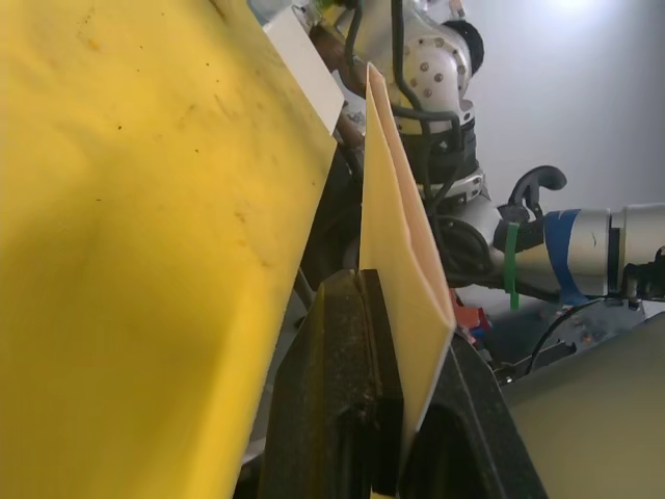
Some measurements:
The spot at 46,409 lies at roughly four inches from the camera.
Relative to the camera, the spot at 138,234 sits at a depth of six inches.
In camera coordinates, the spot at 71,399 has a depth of four inches.
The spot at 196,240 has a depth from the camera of seven inches.
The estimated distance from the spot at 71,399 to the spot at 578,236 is thirteen inches.
